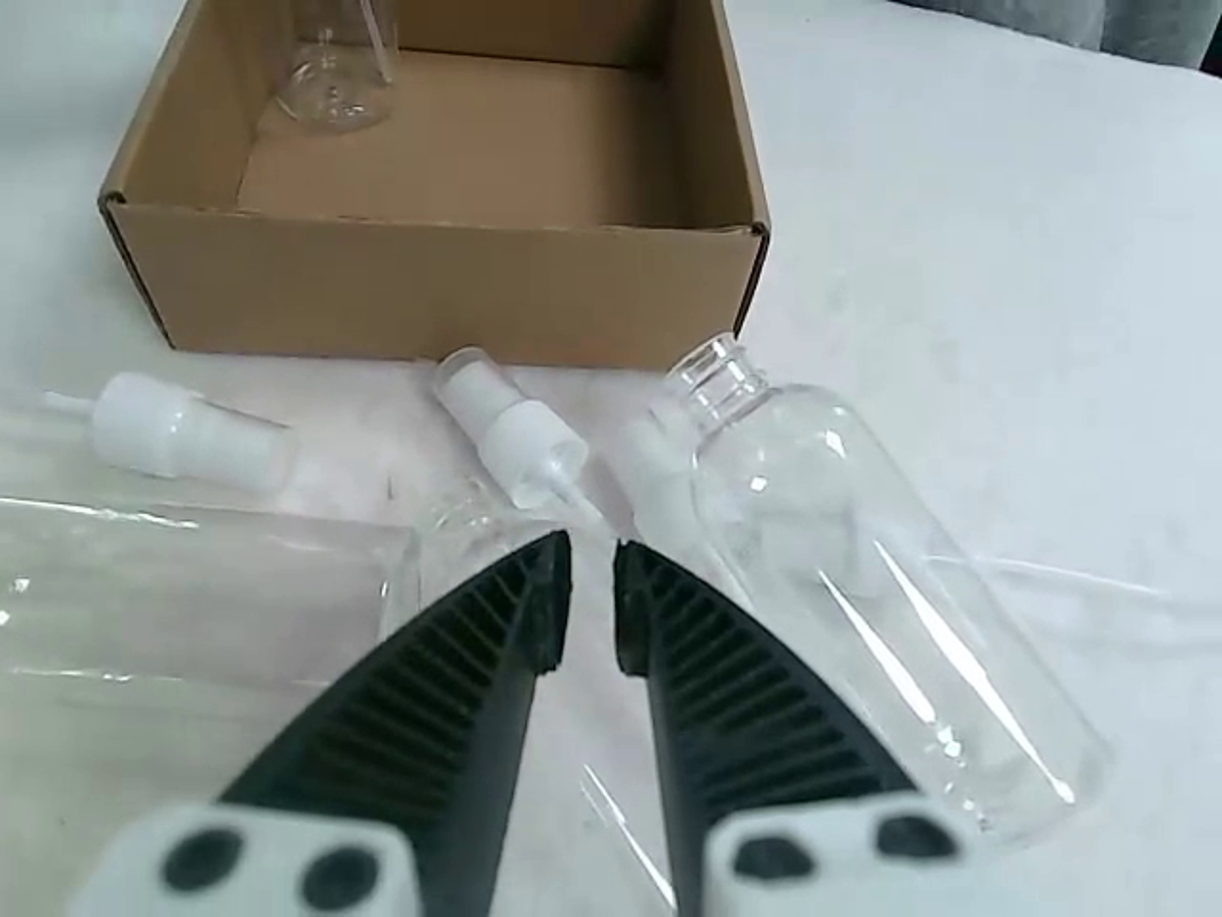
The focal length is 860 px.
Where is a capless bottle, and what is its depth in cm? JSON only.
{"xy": [879, 554], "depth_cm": 23.5}
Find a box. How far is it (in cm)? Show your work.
Location: (442, 266)
Edge pixels: (104, 185), (760, 185)
Apparent span = 760 - 104 = 656 px
True span ≈ 16.0 cm
Depth = focal length × true span / apparent span = 860 × 16.0 / 656 = 21.0 cm
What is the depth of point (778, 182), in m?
0.329
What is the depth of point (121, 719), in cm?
18.2
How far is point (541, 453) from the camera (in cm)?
22.1
